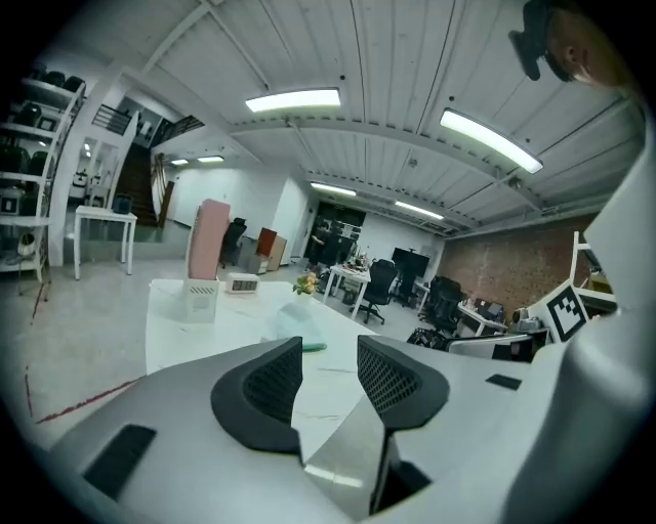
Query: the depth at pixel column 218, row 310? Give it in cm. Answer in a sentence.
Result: Measured from the camera, pixel column 218, row 310 is 42 cm away.
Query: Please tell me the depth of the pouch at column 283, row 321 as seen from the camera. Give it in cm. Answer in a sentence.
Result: The pouch at column 283, row 321 has a depth from the camera of 44 cm.
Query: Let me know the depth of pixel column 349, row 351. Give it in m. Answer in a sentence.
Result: In camera coordinates, pixel column 349, row 351 has a depth of 0.44 m.
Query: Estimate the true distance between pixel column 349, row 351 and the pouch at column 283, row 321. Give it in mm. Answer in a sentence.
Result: The Euclidean distance from pixel column 349, row 351 to the pouch at column 283, row 321 measures 224 mm.
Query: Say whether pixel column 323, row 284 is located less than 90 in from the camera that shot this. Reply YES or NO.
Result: NO
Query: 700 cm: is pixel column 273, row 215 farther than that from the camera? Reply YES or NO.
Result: NO
